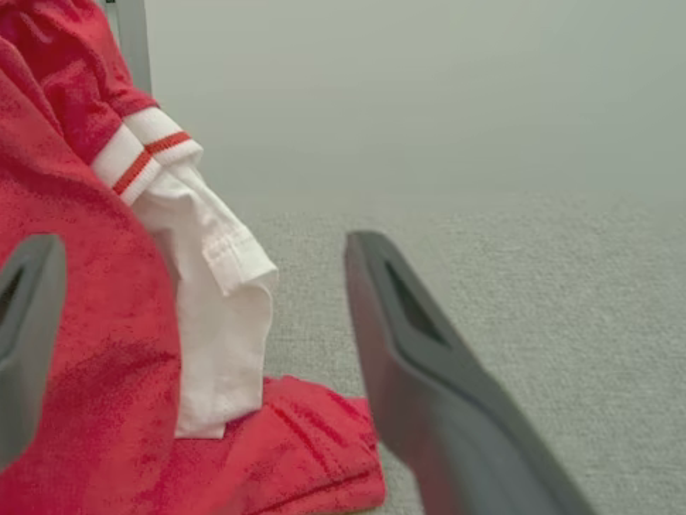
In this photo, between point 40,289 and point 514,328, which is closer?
point 40,289

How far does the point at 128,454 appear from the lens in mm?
212

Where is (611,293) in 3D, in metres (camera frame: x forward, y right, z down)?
(0.386, 0.129, 0.017)

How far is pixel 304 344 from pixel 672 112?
0.581m

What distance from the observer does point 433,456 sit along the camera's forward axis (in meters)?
0.082

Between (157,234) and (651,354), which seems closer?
(157,234)

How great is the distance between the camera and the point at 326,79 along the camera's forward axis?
723mm

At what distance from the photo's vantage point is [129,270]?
205 mm

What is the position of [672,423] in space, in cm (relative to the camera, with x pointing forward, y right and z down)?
(30.8, 12.3, 6.3)

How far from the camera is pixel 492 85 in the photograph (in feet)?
2.422

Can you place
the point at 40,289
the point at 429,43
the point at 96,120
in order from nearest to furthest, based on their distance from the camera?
the point at 40,289 → the point at 96,120 → the point at 429,43

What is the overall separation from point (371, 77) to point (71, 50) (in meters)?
0.562

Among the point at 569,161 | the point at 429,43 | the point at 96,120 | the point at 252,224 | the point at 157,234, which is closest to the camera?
the point at 96,120

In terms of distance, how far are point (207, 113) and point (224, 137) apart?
33 mm

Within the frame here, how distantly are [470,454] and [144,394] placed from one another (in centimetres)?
15.9

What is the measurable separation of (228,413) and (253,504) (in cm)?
3.1

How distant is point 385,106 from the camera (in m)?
0.742

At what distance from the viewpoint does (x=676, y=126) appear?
0.772m

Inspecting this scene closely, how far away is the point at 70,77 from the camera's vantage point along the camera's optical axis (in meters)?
0.189

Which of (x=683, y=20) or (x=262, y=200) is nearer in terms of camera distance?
(x=262, y=200)

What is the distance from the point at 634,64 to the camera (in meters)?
0.736

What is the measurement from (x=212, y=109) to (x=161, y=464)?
56.3 cm

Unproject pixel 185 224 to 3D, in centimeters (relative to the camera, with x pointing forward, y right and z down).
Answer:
(22.0, -5.0, -1.0)
